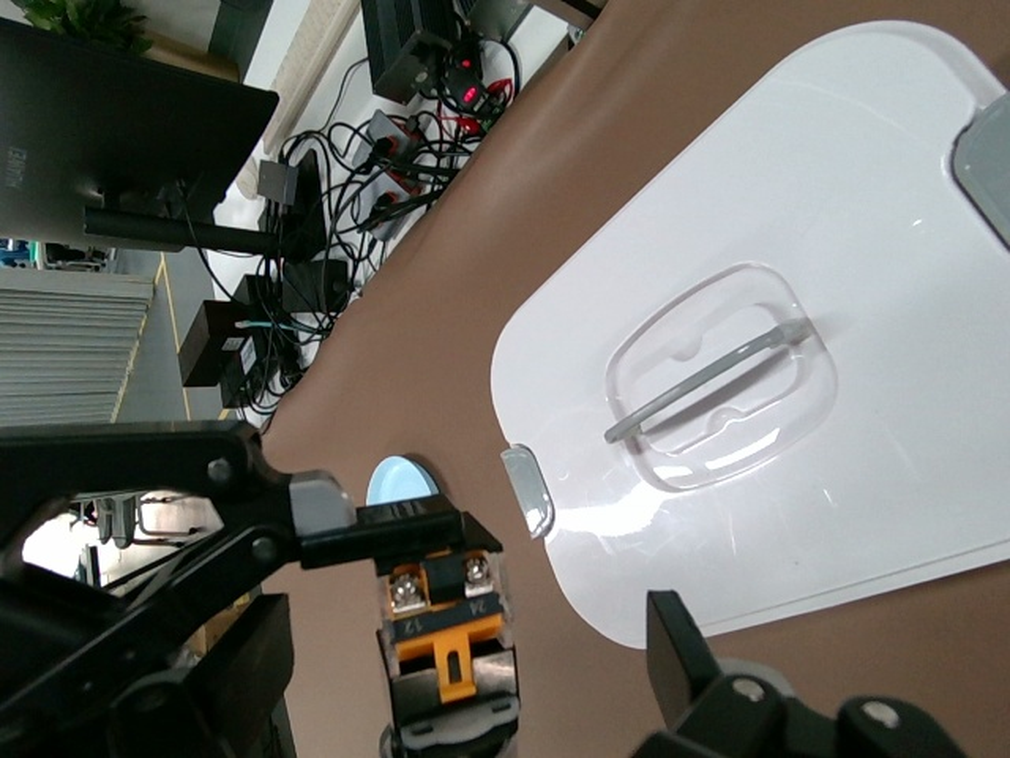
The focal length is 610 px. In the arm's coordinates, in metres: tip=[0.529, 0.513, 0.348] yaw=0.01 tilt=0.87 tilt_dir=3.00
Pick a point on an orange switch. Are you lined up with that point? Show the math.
Orange switch: at (450, 624)
Spot straight below the gripper: (793, 503)
Gap right in the picture ≈ 0.023 m (as if seen from straight overhead; perspective puts the point's pixel left of the landing spot)
Gap up in the picture ≈ 0.007 m (as if seen from straight overhead; perspective puts the point's pixel below the landing spot)
Picture right, in the arm's axes = (cos(yaw), sin(yaw)) = (cos(0.01), sin(0.01)) = (1.000, 0.010)
Picture up, in the arm's axes = (-sin(yaw), cos(yaw)) = (-0.010, 1.000)
Move = gap right × picture right + gap up × picture up = 0.023 × (1.000, 0.010) + 0.007 × (-0.010, 1.000) = (0.023, 0.007) m
Goal = tip + move = (0.529, 0.513) + (0.023, 0.007) = (0.552, 0.520) m
Length of the move = √(0.023² + 0.007²) = 0.024 m
Lined up (within 0.02 m)? 0.024 ≥ 0.02, so no
